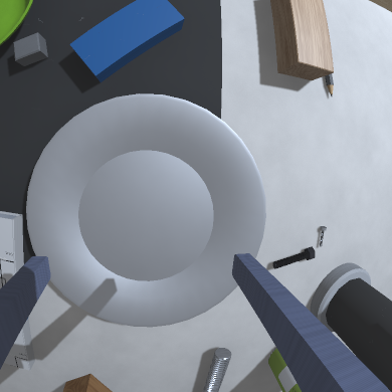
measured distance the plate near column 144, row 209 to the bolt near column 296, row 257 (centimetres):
15.8
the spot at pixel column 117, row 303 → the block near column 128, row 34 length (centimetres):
23.4
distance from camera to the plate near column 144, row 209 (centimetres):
21.5
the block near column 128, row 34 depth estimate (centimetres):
17.1
